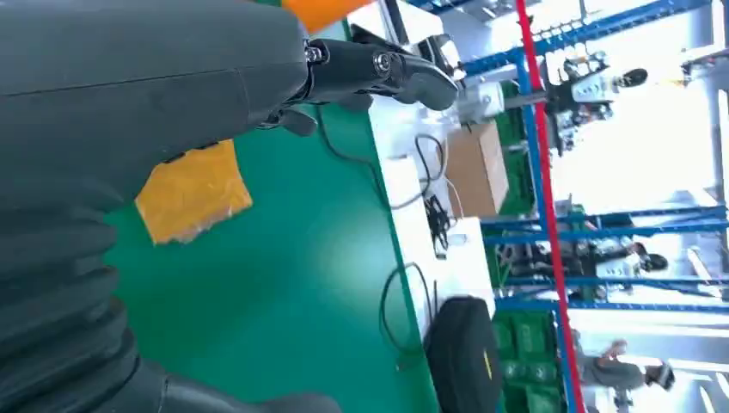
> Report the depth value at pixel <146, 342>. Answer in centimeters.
32.4 centimeters
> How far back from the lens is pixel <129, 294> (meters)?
0.318 meters
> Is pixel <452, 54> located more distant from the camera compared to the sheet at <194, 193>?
Yes
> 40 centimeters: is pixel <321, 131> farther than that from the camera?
Yes
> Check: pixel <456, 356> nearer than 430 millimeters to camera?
No
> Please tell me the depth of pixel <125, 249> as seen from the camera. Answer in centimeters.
32.0 centimeters
